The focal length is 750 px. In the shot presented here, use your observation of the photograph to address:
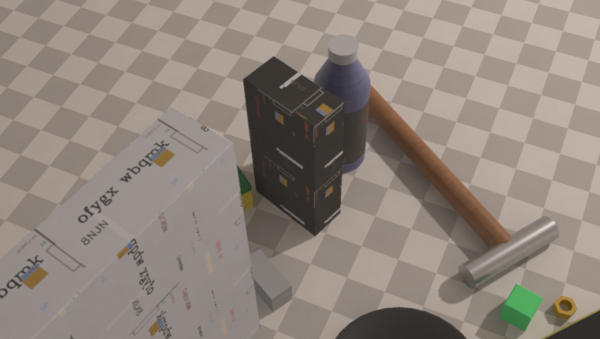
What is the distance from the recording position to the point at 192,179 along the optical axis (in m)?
0.486

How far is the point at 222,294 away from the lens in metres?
0.616

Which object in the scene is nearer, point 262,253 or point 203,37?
point 262,253

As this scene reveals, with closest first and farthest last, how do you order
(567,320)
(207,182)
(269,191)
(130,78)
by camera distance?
1. (207,182)
2. (567,320)
3. (269,191)
4. (130,78)

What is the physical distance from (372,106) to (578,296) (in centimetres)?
30.7

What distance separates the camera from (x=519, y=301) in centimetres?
71.5

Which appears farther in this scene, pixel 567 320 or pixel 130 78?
pixel 130 78

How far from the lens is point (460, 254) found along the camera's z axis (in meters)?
0.780

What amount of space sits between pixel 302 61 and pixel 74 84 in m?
0.287

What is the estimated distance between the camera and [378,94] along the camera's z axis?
88.6 cm

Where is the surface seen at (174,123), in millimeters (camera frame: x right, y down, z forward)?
(-86, -32, 516)

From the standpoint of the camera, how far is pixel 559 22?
98.9cm

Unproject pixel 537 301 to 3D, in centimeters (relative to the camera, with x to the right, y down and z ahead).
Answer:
(22.6, 12.6, 71.5)

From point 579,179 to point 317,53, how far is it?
1.164 ft

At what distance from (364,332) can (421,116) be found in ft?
0.972

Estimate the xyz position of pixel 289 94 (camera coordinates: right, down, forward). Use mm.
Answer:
(-10, -67, 678)

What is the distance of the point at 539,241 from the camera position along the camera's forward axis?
2.500 feet

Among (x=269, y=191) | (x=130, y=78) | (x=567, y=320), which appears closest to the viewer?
(x=567, y=320)

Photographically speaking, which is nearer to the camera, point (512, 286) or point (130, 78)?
point (512, 286)

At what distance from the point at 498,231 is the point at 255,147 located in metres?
0.263

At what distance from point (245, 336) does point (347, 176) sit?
0.227m

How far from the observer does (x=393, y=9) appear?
101.1cm

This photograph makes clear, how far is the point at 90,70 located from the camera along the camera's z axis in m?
0.954
